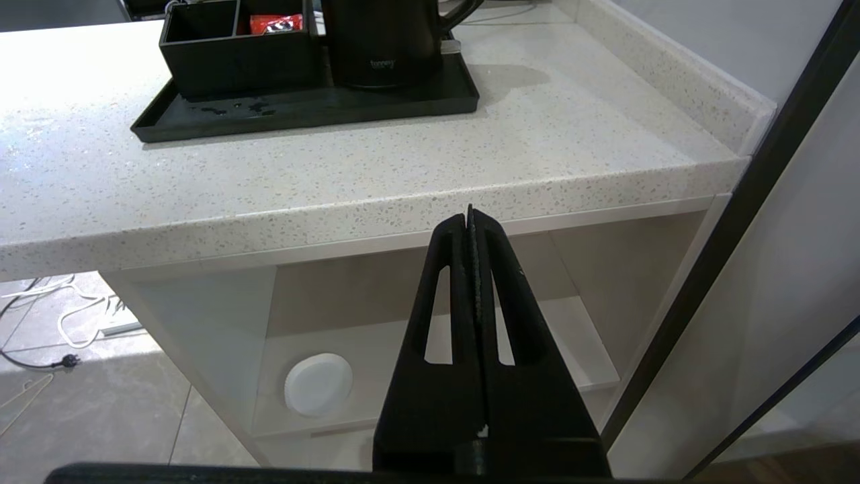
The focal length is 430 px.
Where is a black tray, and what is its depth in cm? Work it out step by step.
Location: (175, 119)
Endpoints: (141, 113), (473, 82)
Size in the image = √((473 − 141)² + (113 − 82)²) = 333 px
Real size ≈ 34.7 cm
Distance = focal length × real size ÷ size in the image = 430 × 34.7 ÷ 333 = 44.8 cm
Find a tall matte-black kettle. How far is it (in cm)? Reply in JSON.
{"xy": [383, 32], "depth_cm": 45.4}
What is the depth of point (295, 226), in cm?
35.1
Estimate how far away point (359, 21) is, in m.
0.45
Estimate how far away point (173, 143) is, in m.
0.43
